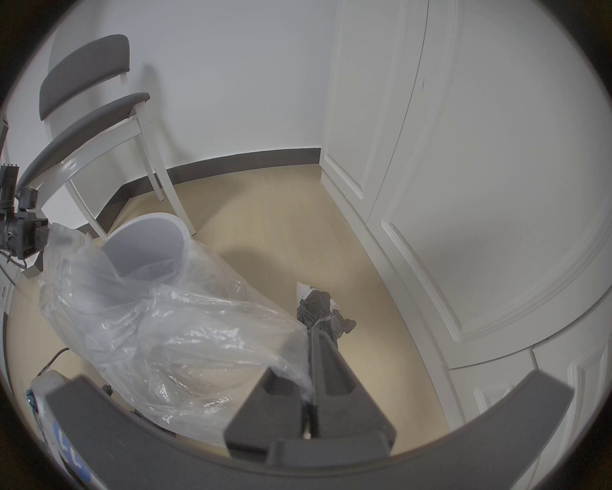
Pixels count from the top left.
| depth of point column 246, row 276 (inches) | 16.3 |
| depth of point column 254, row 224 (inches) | 21.3 |
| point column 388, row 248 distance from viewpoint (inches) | 14.4 |
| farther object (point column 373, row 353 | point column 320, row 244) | point column 320, row 244 |
